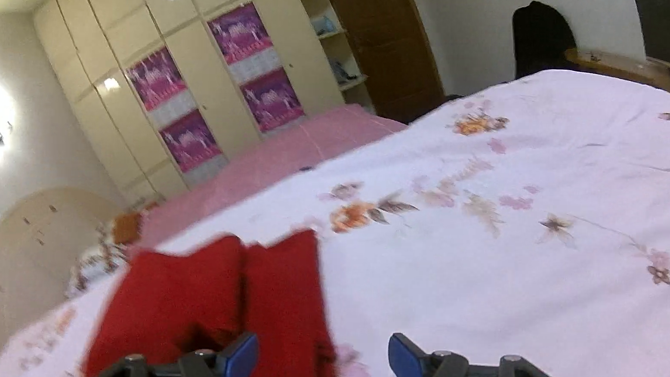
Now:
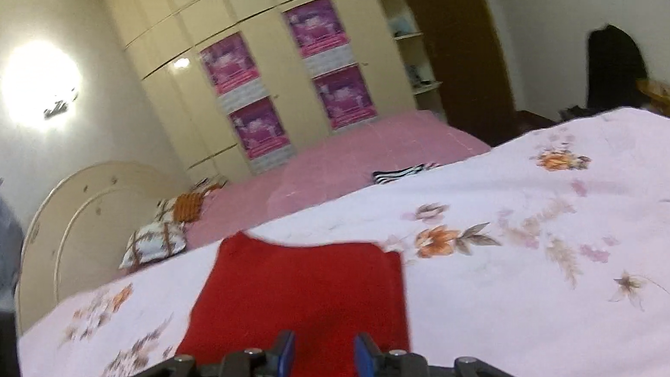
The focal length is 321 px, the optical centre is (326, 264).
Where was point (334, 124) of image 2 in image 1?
[263, 128]
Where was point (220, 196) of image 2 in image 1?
[158, 213]
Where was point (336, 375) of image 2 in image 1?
hidden
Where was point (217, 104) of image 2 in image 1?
[147, 121]
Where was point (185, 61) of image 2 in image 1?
[114, 81]
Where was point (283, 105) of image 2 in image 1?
[212, 115]
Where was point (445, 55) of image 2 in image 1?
[370, 49]
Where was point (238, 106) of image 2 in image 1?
[168, 121]
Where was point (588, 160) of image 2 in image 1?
[505, 120]
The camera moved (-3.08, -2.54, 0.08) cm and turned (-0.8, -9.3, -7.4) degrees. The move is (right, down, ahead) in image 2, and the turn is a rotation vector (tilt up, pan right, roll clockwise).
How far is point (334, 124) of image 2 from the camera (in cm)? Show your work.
Same point in image 1: (263, 128)
Lens distortion: too large to triangulate
Estimated depth ~ 238.7 cm
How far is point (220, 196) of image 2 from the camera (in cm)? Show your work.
Same point in image 1: (158, 213)
Lens distortion: too large to triangulate
Estimated depth ~ 207.6 cm
